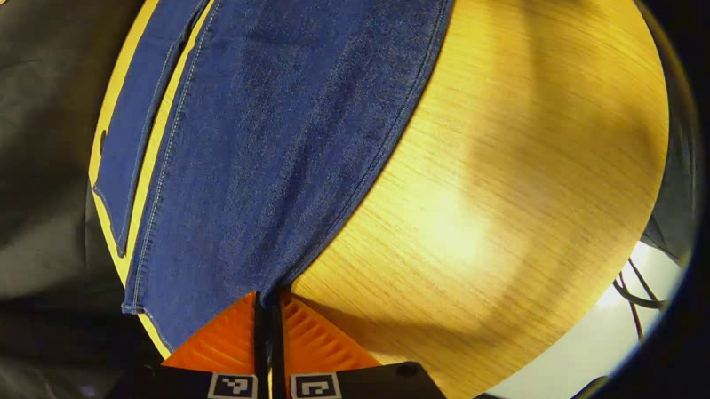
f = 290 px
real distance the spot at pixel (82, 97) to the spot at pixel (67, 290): 0.585 m
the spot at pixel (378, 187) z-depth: 0.113 m
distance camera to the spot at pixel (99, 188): 0.328 m
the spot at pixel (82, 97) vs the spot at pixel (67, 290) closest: the spot at pixel (82, 97)
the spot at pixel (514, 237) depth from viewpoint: 0.089 m
